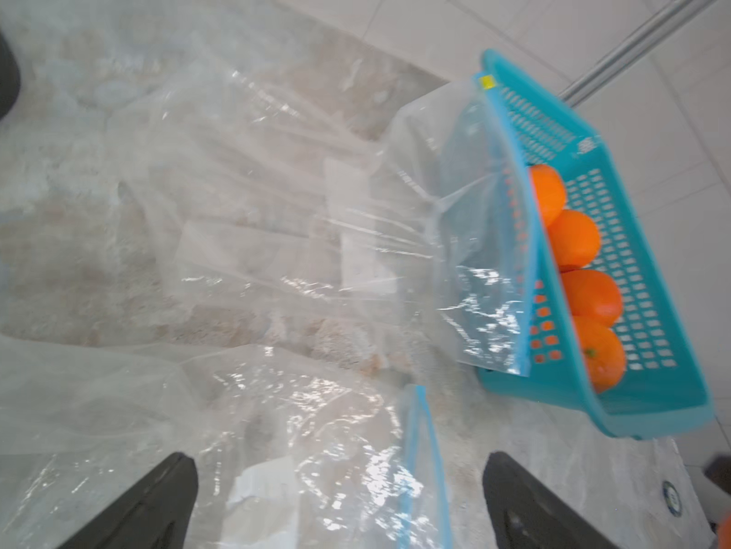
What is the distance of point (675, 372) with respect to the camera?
0.356 meters

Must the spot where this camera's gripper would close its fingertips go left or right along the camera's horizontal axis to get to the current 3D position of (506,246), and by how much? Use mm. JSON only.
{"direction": "right", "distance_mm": 115}

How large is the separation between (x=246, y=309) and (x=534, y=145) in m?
0.444

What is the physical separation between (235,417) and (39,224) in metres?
0.149

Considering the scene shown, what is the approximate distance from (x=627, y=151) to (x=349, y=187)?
0.601 metres

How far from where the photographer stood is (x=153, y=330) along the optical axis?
17.0 cm

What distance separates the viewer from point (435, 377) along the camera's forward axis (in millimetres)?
277

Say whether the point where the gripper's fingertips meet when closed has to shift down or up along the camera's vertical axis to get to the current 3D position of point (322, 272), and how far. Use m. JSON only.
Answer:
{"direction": "up", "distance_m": 0.053}

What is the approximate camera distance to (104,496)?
0.136m

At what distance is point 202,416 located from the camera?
0.169 meters

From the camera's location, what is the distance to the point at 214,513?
0.158 m

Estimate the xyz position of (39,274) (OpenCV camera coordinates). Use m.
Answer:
(-0.174, 0.000, 0.151)

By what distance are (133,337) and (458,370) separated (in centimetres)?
26.1

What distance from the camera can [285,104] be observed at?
11.29 inches

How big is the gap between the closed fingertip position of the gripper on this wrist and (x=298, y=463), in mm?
119

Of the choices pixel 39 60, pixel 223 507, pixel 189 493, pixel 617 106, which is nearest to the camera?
pixel 189 493

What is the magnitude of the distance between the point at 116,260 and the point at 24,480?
4.16 inches

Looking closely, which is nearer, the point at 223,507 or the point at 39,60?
the point at 223,507

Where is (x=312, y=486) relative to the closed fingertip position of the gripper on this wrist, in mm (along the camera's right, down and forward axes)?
(-27, 73, 96)

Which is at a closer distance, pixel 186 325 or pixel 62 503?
pixel 62 503

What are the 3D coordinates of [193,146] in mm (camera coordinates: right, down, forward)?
(-129, -89, 222)

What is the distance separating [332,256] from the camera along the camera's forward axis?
0.257m

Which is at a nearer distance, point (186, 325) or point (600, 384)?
point (186, 325)

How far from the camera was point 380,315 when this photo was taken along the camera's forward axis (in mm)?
264

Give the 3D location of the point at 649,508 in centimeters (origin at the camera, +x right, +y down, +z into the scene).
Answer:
(35.8, 27.6, 40.5)

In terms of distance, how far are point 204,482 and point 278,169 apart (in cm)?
21.3

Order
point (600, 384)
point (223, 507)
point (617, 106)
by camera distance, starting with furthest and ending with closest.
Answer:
1. point (617, 106)
2. point (600, 384)
3. point (223, 507)
